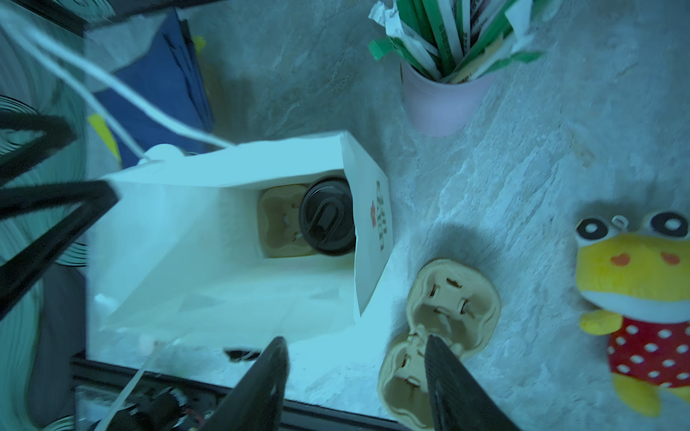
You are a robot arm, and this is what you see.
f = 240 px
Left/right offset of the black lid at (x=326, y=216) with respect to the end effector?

28 mm left

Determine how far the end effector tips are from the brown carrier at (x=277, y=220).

331 mm

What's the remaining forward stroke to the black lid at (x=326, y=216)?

176 mm

